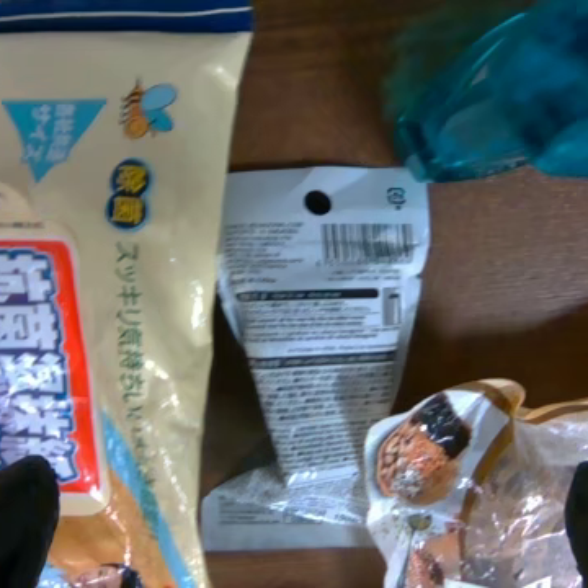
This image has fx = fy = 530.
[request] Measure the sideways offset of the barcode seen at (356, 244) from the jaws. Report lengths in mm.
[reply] 15 millimetres right.
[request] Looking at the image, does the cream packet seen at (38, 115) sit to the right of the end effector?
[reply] No.
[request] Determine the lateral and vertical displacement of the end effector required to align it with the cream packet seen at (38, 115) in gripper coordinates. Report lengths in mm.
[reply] 81 millimetres left; 54 millimetres up.
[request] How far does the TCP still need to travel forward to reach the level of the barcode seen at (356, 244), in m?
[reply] About 0.098 metres.
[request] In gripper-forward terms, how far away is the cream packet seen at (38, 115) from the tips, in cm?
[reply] About 9.2 centimetres.
